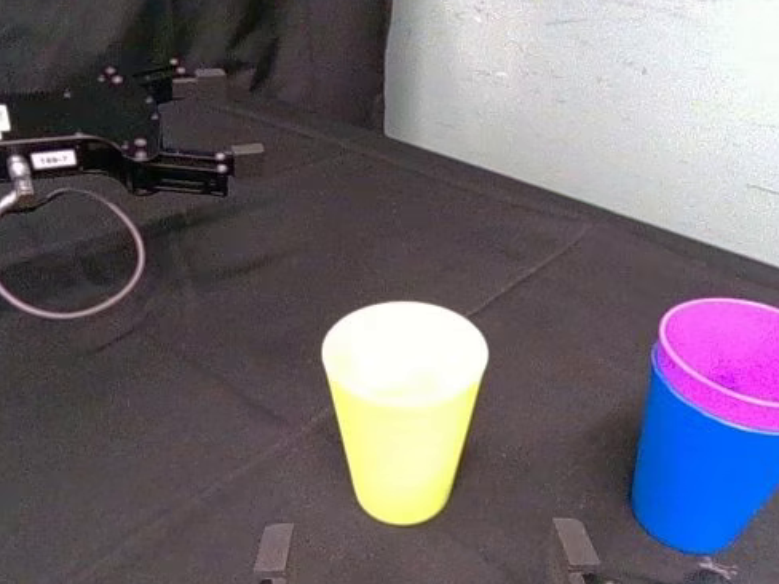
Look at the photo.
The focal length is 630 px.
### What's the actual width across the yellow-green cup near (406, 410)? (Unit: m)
0.056 metres

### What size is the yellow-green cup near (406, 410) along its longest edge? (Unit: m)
0.094 metres

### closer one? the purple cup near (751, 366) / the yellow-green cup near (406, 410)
the yellow-green cup

